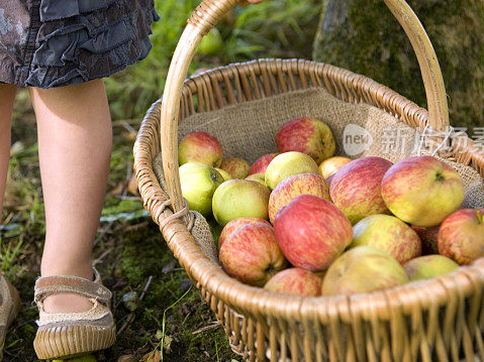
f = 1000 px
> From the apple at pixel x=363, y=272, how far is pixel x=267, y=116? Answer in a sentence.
Going straight from the apple at pixel x=363, y=272 to pixel x=267, y=116 covers 43.9 centimetres.
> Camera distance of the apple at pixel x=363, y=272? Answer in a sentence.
Judging by eye, the apple at pixel x=363, y=272 is 86.9 centimetres from the camera.
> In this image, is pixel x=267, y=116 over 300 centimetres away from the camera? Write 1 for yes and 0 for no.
0
